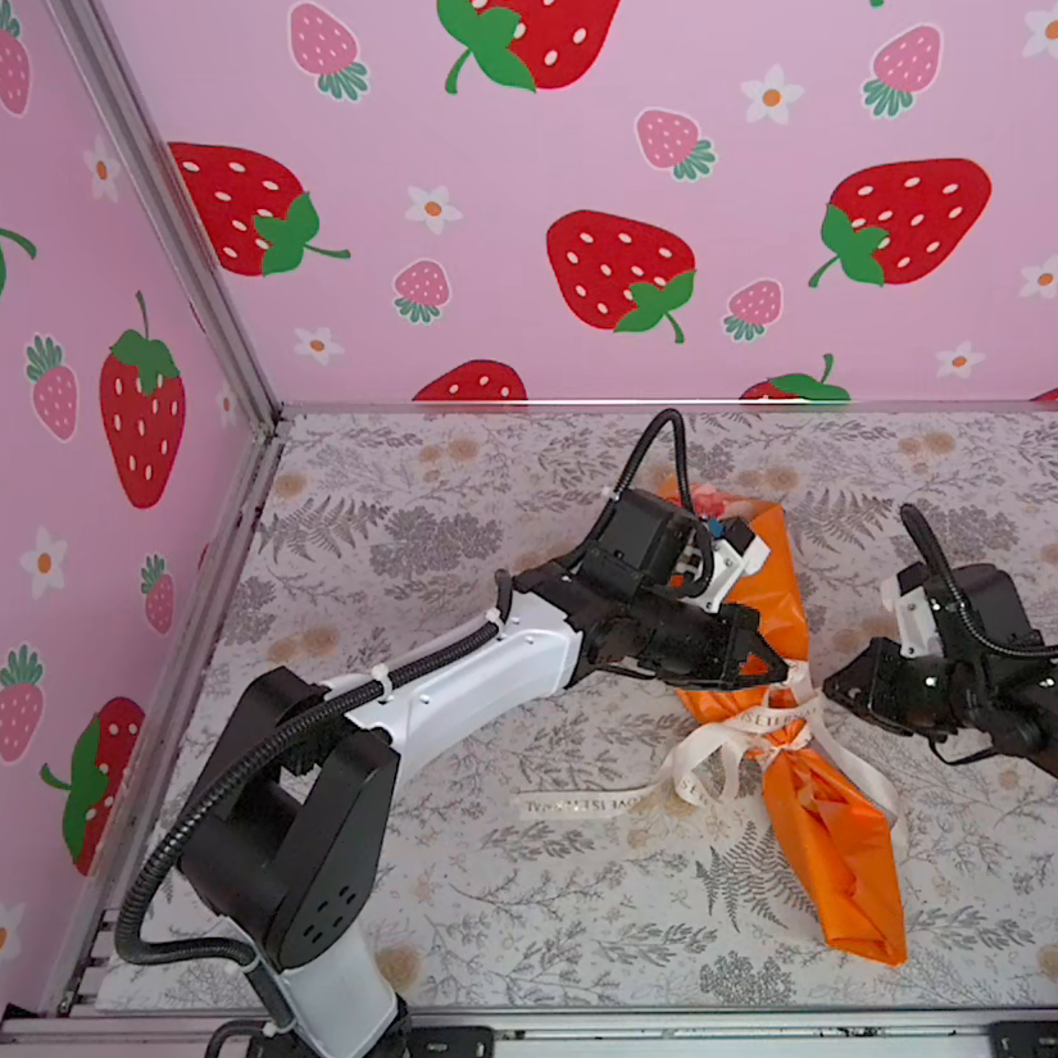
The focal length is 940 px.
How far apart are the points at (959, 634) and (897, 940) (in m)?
0.280
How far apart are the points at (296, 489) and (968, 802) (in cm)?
84.7
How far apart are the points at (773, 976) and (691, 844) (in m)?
0.131
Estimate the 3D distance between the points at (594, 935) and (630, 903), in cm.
4.1
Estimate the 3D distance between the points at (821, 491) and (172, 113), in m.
0.824
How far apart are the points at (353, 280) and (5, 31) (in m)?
0.400
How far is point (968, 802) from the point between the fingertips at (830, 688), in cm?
18.3
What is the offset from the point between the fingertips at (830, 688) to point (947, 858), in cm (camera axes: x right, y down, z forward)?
10.7, 15.6, -0.9
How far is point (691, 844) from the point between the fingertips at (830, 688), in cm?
19.5
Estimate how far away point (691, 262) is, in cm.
111.6
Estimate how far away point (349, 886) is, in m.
0.489
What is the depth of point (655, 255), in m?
1.106
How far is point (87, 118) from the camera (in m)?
0.916
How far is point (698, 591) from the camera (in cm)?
76.6
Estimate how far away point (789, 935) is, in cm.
82.8
